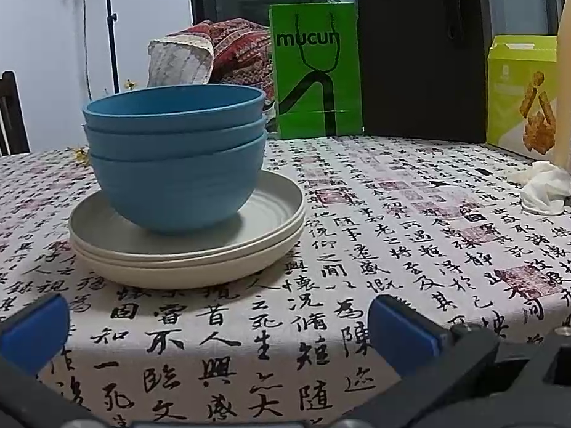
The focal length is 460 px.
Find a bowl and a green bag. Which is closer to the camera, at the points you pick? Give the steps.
Bowl: at (169, 196), depth ≈ 33.4 cm
Green bag: at (312, 38), depth ≈ 86.6 cm
Comparison: 33.4 < 86.6
Closer: bowl
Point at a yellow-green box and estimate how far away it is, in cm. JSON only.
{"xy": [521, 124], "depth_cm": 62.3}
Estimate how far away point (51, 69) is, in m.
1.948
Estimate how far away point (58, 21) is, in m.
1.995
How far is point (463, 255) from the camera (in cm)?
32.9
